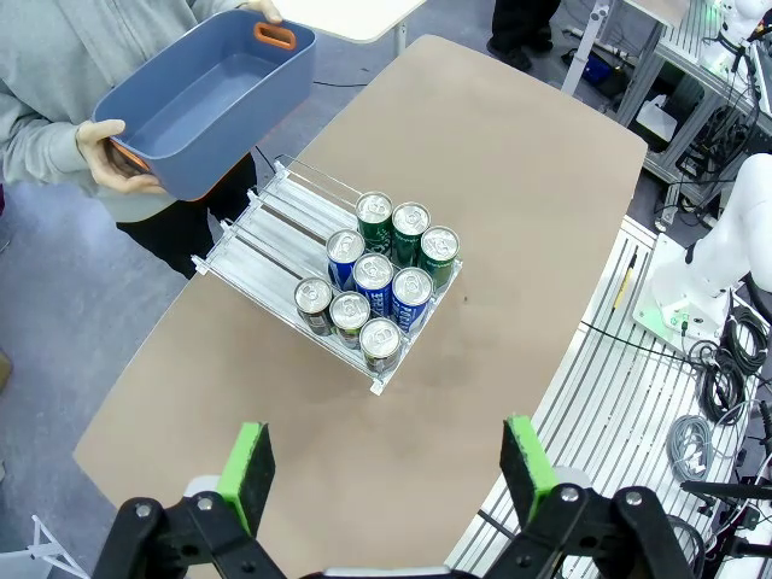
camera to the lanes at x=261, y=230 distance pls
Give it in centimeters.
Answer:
72.7 centimeters
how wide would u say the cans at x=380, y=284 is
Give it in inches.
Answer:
1.9 inches
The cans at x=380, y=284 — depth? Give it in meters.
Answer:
0.547 meters
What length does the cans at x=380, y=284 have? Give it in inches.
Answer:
2.8 inches
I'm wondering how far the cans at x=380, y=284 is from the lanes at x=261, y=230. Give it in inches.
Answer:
11.5 inches
